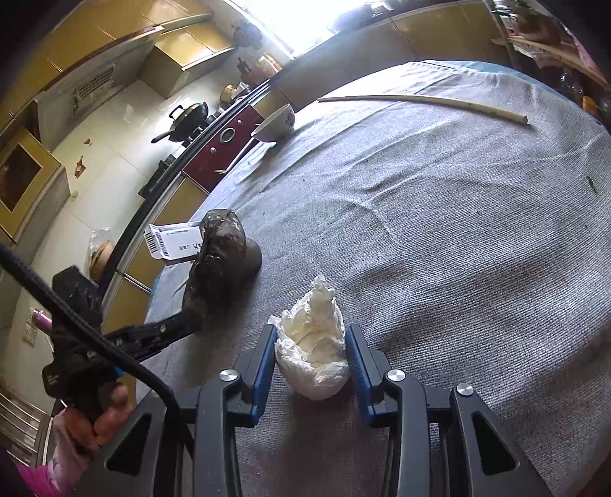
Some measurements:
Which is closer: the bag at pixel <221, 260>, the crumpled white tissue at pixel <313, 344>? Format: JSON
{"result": "crumpled white tissue"}
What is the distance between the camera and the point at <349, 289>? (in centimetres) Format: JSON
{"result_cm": 14.9}
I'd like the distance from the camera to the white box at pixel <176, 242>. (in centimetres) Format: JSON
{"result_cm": 23.9}
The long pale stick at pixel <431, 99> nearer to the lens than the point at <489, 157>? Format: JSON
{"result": false}
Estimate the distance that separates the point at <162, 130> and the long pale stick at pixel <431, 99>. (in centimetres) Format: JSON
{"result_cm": 160.9}
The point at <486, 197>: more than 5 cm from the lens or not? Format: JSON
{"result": true}
